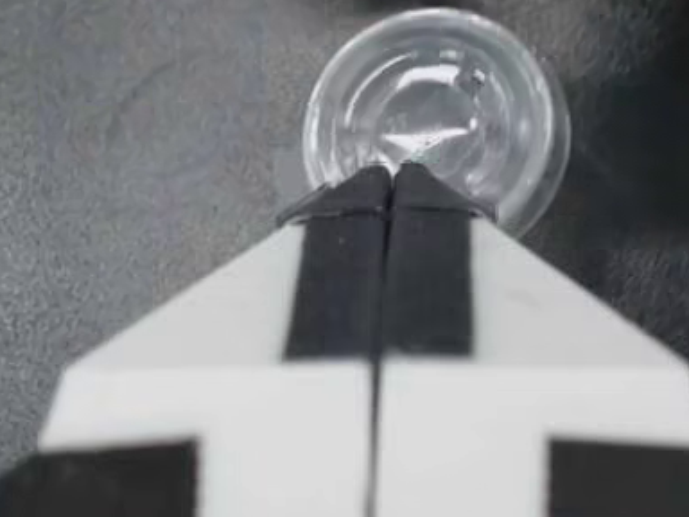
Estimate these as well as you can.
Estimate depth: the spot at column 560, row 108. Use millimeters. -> 225 mm.
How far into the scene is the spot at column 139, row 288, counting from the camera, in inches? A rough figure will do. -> 10 in.
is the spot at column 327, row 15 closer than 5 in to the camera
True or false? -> False.
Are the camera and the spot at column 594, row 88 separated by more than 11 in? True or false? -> False.
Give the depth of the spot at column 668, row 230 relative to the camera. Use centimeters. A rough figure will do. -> 21 cm.
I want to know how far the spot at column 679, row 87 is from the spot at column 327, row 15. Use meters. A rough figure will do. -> 0.08 m.
